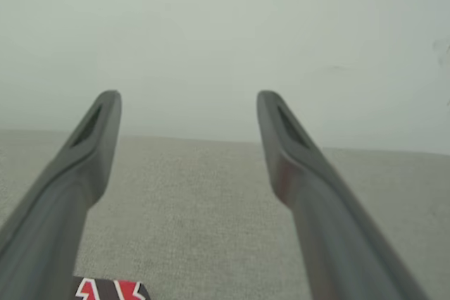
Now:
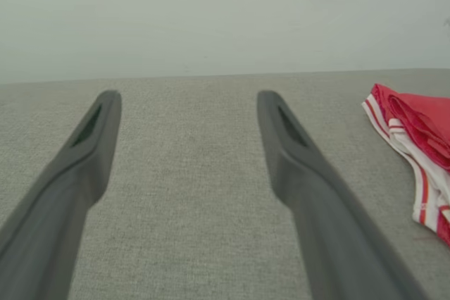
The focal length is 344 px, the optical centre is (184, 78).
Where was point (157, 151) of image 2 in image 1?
[142, 236]
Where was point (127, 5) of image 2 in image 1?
[129, 59]
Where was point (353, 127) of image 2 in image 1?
hidden
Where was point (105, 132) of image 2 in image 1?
on the gripper
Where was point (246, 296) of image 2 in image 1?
out of view
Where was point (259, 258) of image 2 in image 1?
out of view
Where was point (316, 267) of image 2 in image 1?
on the gripper
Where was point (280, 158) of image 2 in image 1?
on the gripper
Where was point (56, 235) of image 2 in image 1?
on the gripper
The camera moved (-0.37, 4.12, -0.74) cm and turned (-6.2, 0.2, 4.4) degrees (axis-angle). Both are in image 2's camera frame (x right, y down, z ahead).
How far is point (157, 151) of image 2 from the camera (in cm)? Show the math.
Same point in image 1: (142, 236)
Lens distortion: small
Corrected for the turn = (142, 236) rotated by (6.2, -0.2, -4.4) degrees = (153, 196)
Shift in y = 196 - 151 = 45 px
Pixels from centre = 196 - 78 = 118 px
Depth = (focal length * move down - pixels from centre * move ahead) / shift = (344 * 4.12 - 118 * (-0.74)) / 45 = (1417.28 - (-87.32)) / 45 = 1504.6 / 45 = 33.4 cm
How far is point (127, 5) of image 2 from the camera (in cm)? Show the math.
Same point in image 1: (129, 59)
Lens distortion: small
Corrected for the turn = (129, 59) rotated by (6.2, -0.2, -4.4) degrees = (124, 26)
Shift in y = 26 - 5 = 21 px
Pixels from centre = 26 - 78 = -52 px
Depth = (focal length * move down - pixels from centre * move ahead) / shift = (344 * 4.12 - (-52) * (-0.74)) / 21 = (1417.28 - 38.48) / 21 = 1378.8 / 21 = 65.7 cm
